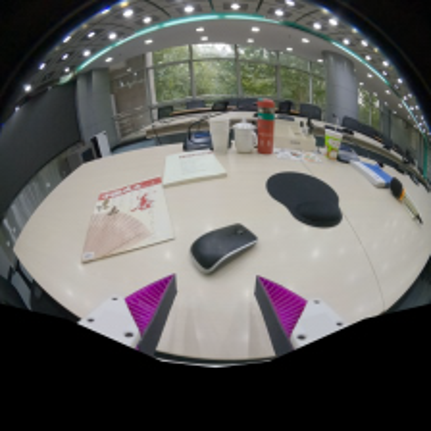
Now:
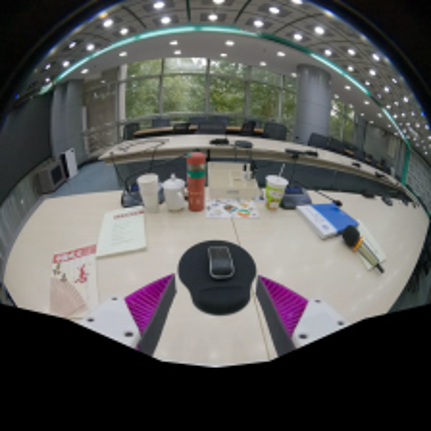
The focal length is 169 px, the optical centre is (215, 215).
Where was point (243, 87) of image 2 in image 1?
[272, 72]
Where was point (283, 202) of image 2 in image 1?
[339, 156]
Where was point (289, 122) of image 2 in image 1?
[320, 106]
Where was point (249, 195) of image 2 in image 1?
[309, 147]
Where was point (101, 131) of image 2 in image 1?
[131, 116]
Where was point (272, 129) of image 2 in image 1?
[306, 111]
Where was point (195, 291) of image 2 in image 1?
[292, 206]
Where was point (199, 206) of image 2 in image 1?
[269, 149]
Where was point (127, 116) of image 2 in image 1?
[159, 100]
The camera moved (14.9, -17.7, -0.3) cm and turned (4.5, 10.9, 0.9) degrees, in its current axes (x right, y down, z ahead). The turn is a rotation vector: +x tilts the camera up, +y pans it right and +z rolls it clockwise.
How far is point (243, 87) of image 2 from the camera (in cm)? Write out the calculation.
In image 1: (272, 72)
Lens distortion: too large to triangulate
Estimated depth ≈ 407.4 cm
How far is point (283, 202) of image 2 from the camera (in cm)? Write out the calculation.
In image 1: (339, 156)
Lens distortion: too large to triangulate
Estimated depth ≈ 70.4 cm
